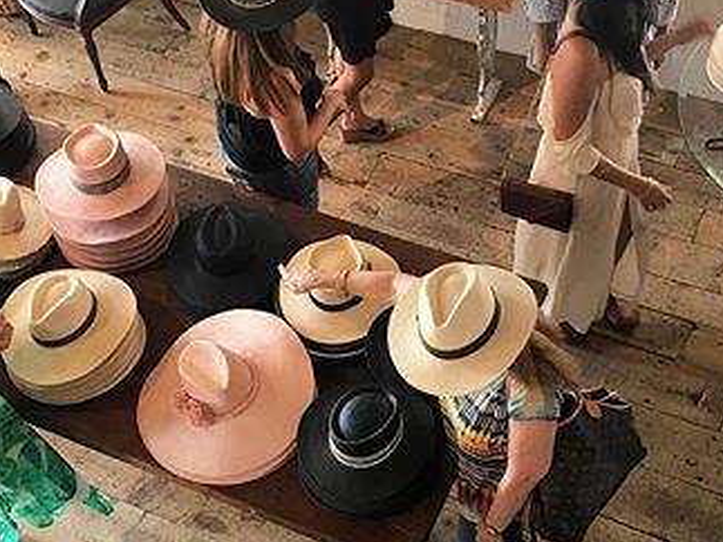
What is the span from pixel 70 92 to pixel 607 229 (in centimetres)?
277

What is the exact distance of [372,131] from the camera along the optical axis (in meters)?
4.73

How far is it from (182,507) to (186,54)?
7.67ft

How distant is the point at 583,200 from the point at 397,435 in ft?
3.53

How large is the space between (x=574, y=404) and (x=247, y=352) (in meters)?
0.86

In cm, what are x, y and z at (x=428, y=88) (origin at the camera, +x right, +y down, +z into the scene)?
(29, -79, 491)

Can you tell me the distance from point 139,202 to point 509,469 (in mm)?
1284

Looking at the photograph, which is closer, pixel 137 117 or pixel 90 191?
pixel 90 191

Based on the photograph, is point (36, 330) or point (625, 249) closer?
point (36, 330)

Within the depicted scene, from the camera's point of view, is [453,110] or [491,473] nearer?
[491,473]

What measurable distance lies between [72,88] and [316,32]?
113 cm

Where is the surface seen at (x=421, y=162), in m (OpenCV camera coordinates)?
(0.25, -0.45, 4.63)

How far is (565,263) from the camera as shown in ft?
11.5

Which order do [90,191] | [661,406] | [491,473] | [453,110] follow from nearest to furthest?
[491,473] < [90,191] < [661,406] < [453,110]

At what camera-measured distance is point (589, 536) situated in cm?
346

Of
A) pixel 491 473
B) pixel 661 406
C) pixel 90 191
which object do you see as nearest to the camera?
pixel 491 473

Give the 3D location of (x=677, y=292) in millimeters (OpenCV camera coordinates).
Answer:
(1163, 79, 4085)

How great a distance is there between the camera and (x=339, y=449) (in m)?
2.60

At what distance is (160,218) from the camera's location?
10.3ft

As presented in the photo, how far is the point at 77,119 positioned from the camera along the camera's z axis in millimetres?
4988

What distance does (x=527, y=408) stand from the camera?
7.79 ft

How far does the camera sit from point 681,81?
11.4 feet

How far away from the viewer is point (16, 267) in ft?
10.3
